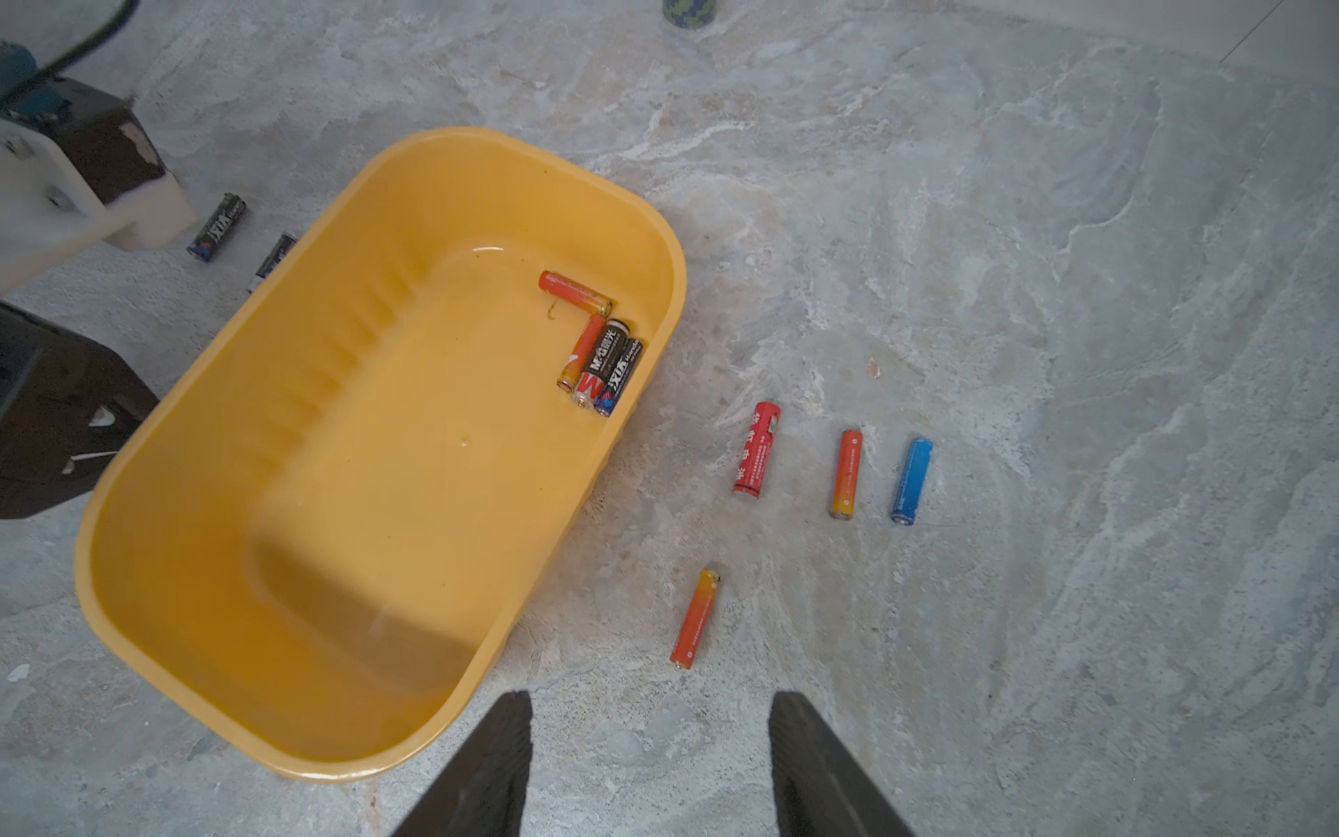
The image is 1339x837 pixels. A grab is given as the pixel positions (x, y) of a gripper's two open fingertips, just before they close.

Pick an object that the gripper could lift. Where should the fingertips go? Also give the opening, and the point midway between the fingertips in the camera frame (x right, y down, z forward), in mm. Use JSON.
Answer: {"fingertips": [[665, 603], [727, 633]], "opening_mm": 32, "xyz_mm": [23, 79, 229]}

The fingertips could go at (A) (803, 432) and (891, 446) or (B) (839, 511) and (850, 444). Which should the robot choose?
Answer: A

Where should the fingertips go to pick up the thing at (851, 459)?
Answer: [[813, 469], [873, 484]]

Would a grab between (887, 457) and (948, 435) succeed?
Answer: No

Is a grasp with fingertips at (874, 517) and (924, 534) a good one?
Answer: No

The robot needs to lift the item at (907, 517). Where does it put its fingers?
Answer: [[875, 472], [939, 493]]

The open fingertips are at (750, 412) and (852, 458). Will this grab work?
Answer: No

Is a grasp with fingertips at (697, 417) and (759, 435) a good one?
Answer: No

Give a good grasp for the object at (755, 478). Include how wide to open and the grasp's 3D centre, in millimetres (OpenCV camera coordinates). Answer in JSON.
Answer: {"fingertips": [[723, 442], [786, 464]], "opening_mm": 35, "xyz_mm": [57, 5, 252]}

